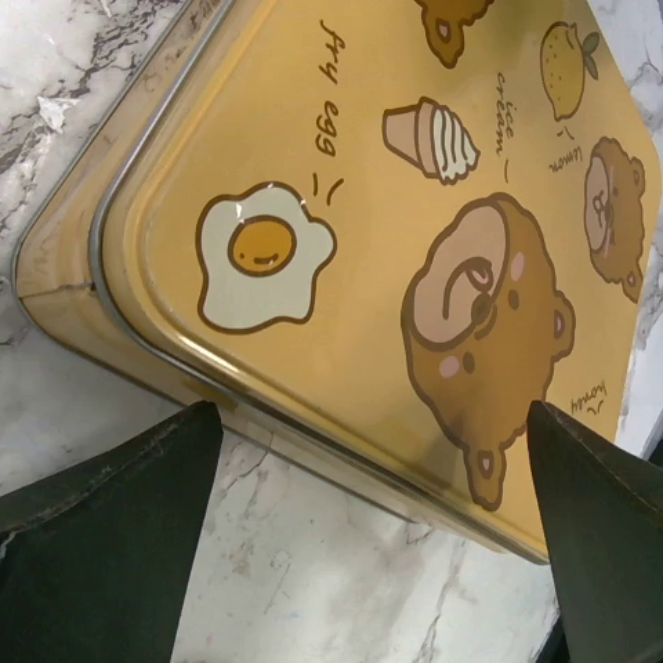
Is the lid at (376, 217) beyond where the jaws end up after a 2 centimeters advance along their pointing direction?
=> yes
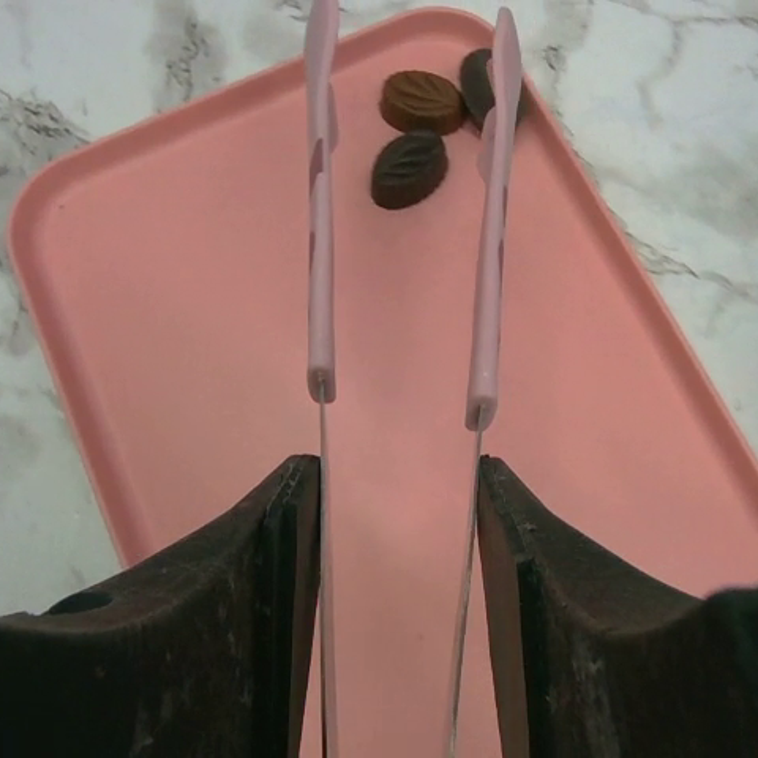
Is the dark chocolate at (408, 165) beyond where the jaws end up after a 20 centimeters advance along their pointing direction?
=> no
